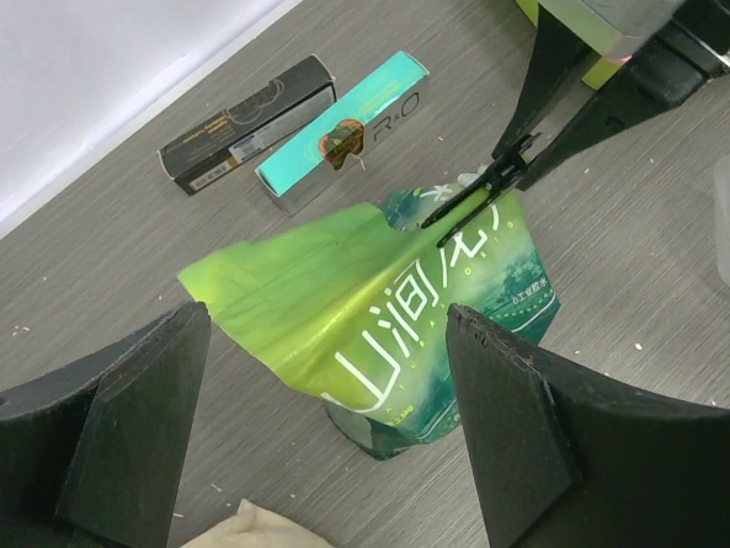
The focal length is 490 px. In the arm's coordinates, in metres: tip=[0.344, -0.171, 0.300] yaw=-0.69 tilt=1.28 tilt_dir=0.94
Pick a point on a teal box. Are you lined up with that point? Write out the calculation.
Teal box: pixel (342, 129)
Where the gripper would land if it went straight down: (365, 365)
Offset right in the picture ≈ -0.032 m
Offset up in the picture ≈ 0.242 m
Picture right, in the arm's axes = (cos(yaw), sin(yaw)) = (cos(-0.69), sin(-0.69)) = (0.771, -0.637)
Picture up, in the arm's axes = (-sin(yaw), cos(yaw)) = (0.637, 0.771)
Move = offset right · picture right + offset up · picture up = -0.032 · (0.771, -0.637) + 0.242 · (0.637, 0.771) = (0.129, 0.207) m
New position = tip + move = (0.344, -0.171) + (0.129, 0.207) = (0.473, 0.036) m
Distance to move = √(0.129² + 0.207²) = 0.244 m
Lined up (within 0.02 m)? 0.244 ≥ 0.02, so no
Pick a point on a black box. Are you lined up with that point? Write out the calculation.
Black box: pixel (251, 123)
Where the gripper would land if it went straight down: (365, 365)
Offset right in the picture ≈ -0.122 m
Offset up in the picture ≈ 0.261 m
Picture right, in the arm's axes = (cos(yaw), sin(yaw)) = (cos(-0.69), sin(-0.69)) = (0.771, -0.637)
Picture up, in the arm's axes = (-sin(yaw), cos(yaw)) = (0.637, 0.771)
Move = offset right · picture right + offset up · picture up = -0.122 · (0.771, -0.637) + 0.261 · (0.637, 0.771) = (0.072, 0.279) m
New position = tip + move = (0.344, -0.171) + (0.072, 0.279) = (0.416, 0.108) m
Distance to move = √(0.072² + 0.279²) = 0.288 m
Lined up (within 0.02 m)? 0.288 ≥ 0.02, so no
